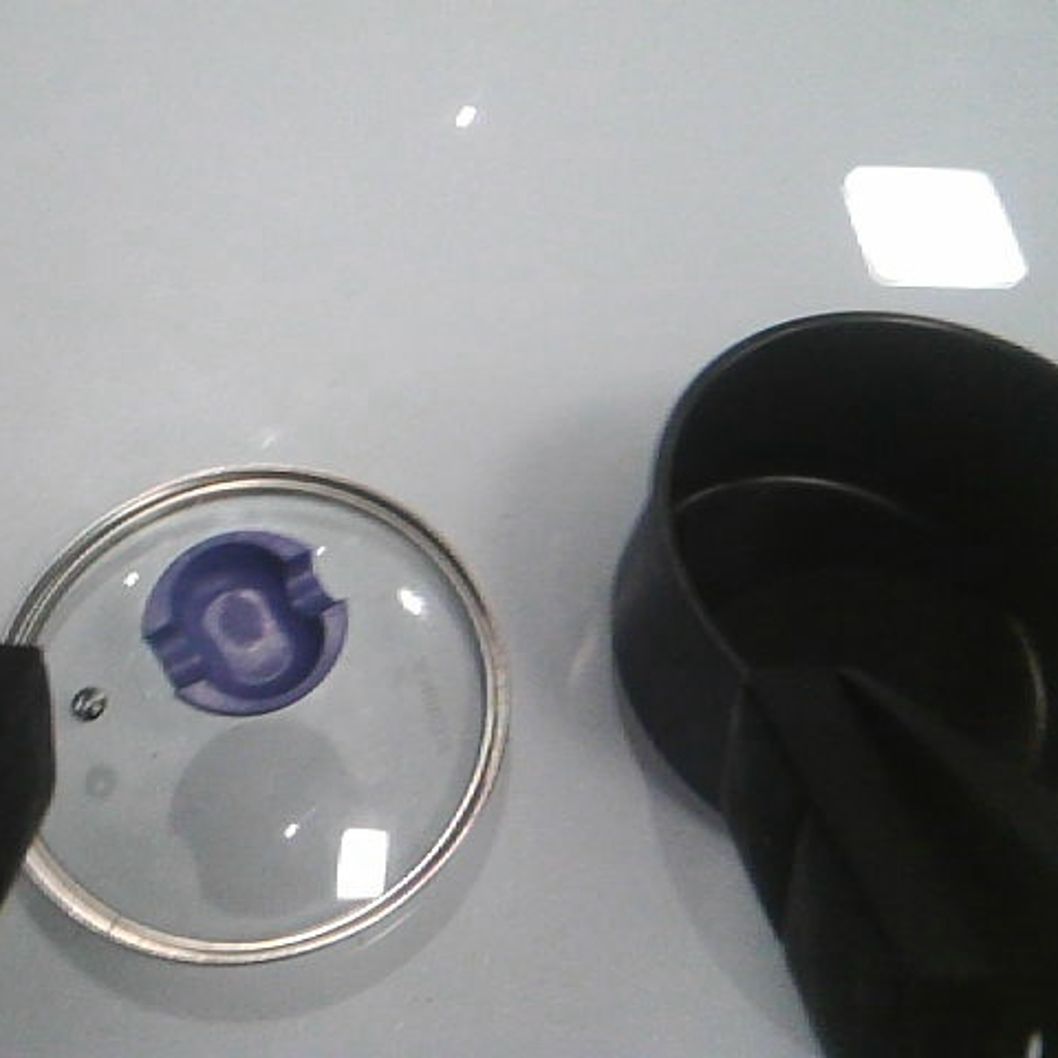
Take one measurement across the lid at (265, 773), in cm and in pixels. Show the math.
True size ≈ 17.4 cm
Edges: (242, 471), (279, 954)
Apparent size = √((279 - 242)² + (954 - 471)²) = 484 px
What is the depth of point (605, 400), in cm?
45.7
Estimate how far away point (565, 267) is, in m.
0.50
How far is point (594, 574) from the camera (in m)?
0.41
